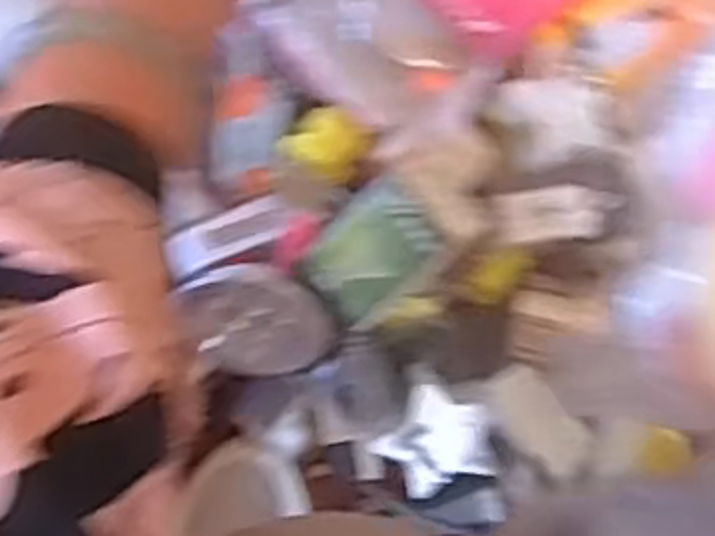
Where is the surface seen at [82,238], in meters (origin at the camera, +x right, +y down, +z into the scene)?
(-0.084, -0.009, 0.375)

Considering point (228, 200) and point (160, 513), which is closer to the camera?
point (160, 513)

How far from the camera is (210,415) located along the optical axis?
0.745m

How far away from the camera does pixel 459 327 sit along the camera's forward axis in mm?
699

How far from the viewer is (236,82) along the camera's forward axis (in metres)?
0.668

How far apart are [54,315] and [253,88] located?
34.1 centimetres

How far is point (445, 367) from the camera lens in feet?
2.301

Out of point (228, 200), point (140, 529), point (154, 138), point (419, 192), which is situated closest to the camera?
point (140, 529)

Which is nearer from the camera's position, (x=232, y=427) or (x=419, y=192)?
(x=419, y=192)

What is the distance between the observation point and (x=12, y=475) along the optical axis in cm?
31.3

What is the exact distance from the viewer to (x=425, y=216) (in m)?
0.623

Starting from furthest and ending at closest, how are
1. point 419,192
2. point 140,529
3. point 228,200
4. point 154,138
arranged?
point 228,200
point 419,192
point 154,138
point 140,529

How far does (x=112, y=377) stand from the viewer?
0.343 meters

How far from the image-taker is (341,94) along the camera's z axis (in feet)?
2.191

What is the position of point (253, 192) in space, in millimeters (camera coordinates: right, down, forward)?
(-59, -43, 696)

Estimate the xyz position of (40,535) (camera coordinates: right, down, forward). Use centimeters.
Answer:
(-8.4, 7.1, 32.5)

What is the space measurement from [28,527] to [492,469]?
431mm

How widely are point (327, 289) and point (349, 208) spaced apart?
0.152 feet

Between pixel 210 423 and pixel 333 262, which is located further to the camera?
pixel 210 423

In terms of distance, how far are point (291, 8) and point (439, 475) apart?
28.1 cm

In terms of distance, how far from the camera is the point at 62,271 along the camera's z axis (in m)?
0.356

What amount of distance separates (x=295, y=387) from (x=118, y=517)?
0.410 metres

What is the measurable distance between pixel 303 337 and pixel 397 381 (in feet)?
0.202
